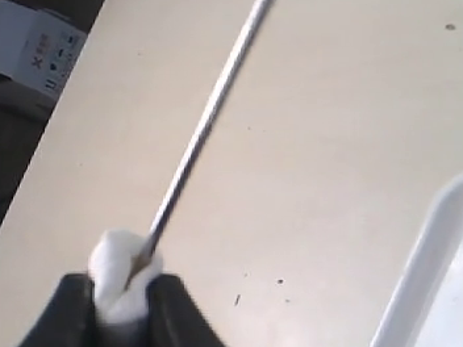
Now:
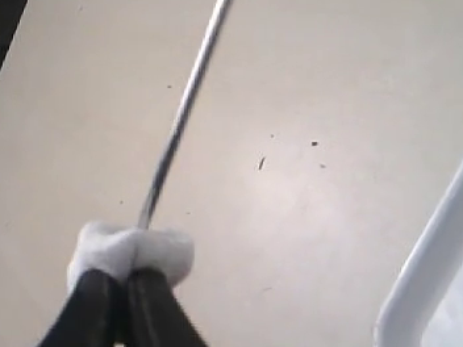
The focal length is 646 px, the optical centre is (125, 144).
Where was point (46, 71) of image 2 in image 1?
[47, 219]
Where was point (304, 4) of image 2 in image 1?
[268, 164]
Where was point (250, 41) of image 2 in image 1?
[226, 194]
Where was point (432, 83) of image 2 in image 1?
[369, 229]
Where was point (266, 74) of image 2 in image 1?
[239, 221]
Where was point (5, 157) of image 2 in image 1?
[4, 300]
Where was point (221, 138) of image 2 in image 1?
[202, 278]
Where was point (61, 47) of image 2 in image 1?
[61, 198]
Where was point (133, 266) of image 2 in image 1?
moved
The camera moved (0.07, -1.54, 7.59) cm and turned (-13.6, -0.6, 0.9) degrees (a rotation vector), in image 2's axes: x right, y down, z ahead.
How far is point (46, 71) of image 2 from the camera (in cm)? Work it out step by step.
Same point in image 1: (47, 219)
Lens distortion: small
Without the rotation = (47, 219) rotated by (13.6, 0.6, -0.9) degrees = (54, 66)
Disparity in x = 54 − 46 = 8 px, too small to triangulate
Depth ≈ 77.2 cm
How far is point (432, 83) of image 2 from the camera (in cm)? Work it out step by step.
Same point in image 1: (369, 229)
Lens distortion: small
Without the rotation = (369, 229) rotated by (13.6, 0.6, -0.9) degrees = (376, 71)
Disparity in x = 376 − 432 = -56 px
Pixels from centre = 376 − 125 = 251 px
Depth = (focal length × move right − pixels from centre × move ahead) / disparity = (646 × 0.07 − 251 × 7.59) / (-56) = (45.22 − 1905.09) / (-56) = -1859.87 / (-56) = 33.2 cm
